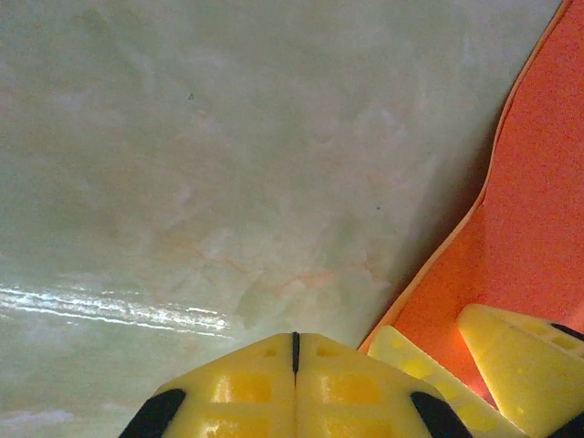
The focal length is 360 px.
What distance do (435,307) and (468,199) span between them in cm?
5.7

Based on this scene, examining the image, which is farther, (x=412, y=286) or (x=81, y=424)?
(x=412, y=286)

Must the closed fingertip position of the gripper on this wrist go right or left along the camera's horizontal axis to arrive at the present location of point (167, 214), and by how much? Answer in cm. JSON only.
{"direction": "left", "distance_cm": 3.8}

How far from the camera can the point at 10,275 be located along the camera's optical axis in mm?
92

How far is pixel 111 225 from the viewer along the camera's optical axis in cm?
9.9

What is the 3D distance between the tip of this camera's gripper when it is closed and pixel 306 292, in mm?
50

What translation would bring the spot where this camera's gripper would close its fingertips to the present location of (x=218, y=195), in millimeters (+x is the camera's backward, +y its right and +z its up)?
(-16, -24, 37)

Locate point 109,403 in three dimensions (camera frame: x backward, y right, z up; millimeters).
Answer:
(-120, -62, -62)

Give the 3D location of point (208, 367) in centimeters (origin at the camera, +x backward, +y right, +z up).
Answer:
(-7.2, -1.7, -3.0)

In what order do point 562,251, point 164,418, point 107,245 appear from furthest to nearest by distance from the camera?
point 562,251, point 107,245, point 164,418

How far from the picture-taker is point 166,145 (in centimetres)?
9.9

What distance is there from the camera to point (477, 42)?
0.458 ft

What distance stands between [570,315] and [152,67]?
10.25 inches

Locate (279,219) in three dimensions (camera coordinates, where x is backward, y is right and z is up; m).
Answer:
(-0.126, -0.004, 0.000)

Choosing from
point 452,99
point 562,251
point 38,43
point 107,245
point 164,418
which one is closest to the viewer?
point 164,418

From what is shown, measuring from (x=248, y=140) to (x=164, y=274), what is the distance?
49mm

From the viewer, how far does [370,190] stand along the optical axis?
0.141 meters

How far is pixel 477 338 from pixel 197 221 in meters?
0.148

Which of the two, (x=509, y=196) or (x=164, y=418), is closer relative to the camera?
(x=164, y=418)

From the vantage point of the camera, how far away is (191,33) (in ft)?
0.300

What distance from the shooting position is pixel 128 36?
0.280 feet

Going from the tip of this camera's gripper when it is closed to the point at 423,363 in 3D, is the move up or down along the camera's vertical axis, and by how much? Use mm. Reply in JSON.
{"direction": "down", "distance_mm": 22}

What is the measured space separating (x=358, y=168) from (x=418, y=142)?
3.0 centimetres

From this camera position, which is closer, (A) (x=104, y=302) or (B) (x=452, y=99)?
(A) (x=104, y=302)

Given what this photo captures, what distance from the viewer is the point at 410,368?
0.419 ft

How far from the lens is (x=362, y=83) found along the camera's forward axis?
4.79 inches

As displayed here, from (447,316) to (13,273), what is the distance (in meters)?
0.182
